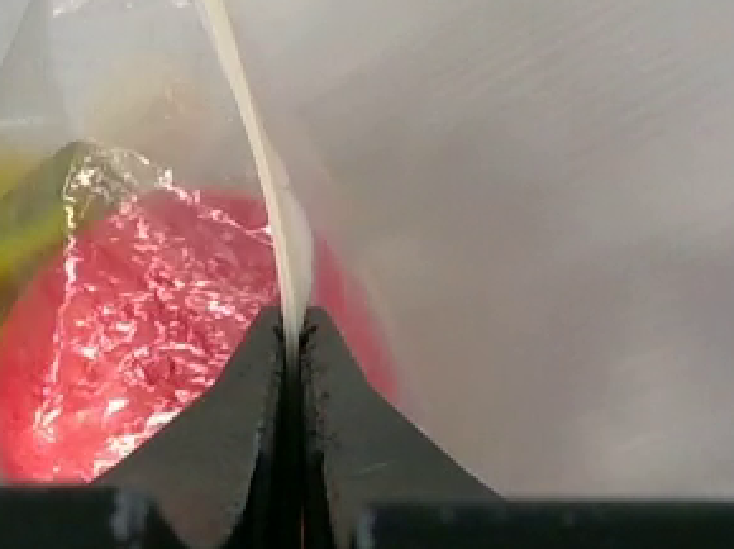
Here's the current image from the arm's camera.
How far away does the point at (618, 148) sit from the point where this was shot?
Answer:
Approximately 11.4 inches.
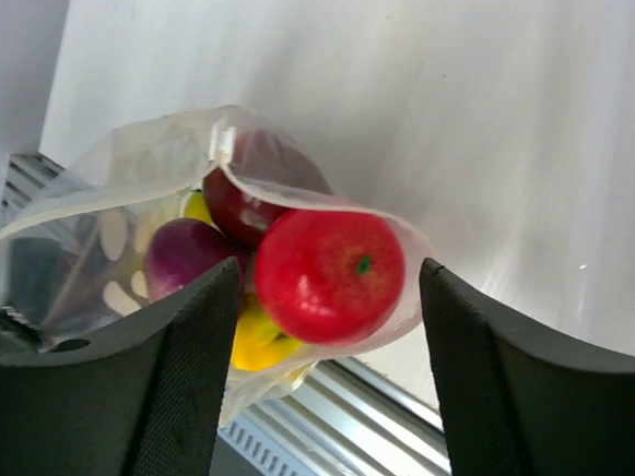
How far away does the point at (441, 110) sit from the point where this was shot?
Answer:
Approximately 12.8 inches.
